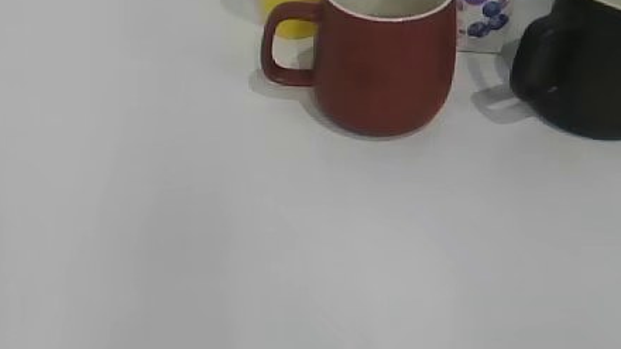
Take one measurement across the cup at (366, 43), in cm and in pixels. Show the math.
Real size: about 12.0 cm
Edge pixels: (261, 43), (455, 43)
Size in pixels = 455 - 261 = 194 px
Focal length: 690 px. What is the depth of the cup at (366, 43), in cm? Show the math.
Depth = focal length * real size / size in pixels = 690 * 12.0 / 194 = 42.7 cm
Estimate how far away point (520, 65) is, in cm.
41.2
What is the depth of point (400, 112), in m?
0.417
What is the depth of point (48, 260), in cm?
37.1
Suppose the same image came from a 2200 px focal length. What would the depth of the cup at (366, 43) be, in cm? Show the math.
Depth = focal length * real size / size in pixels = 2200 * 12.0 / 194 = 136.1 cm
